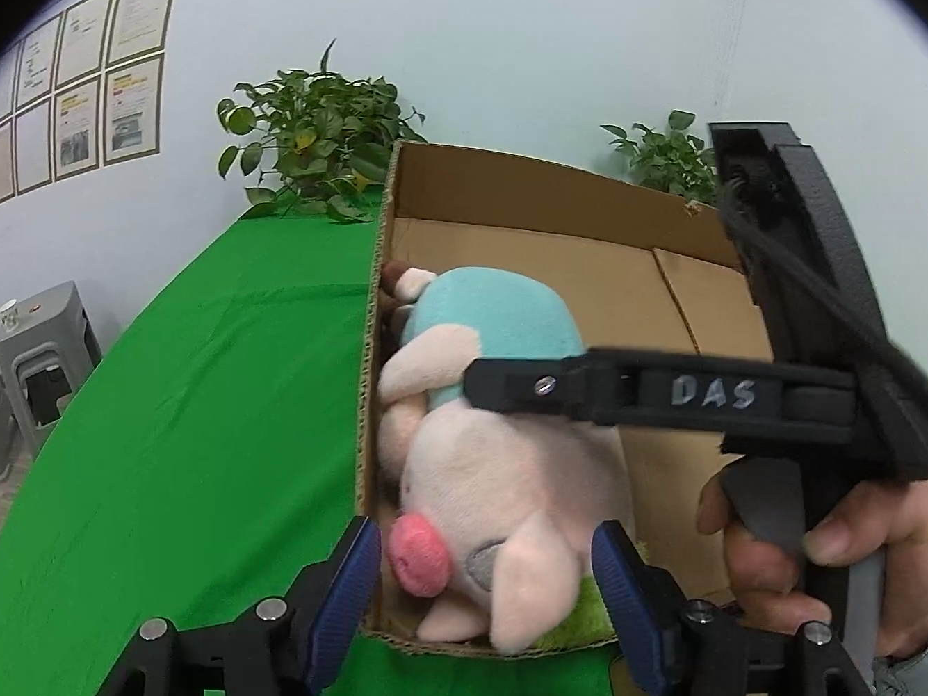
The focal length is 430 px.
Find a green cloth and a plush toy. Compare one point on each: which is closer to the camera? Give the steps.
Green cloth: pixel (194, 475), depth ≈ 23.3 cm
Plush toy: pixel (502, 500), depth ≈ 12.8 cm
Comparison: 12.8 < 23.3
Closer to the camera: plush toy
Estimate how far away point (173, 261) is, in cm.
97.4
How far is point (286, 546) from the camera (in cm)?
21.2
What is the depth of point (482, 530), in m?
0.126
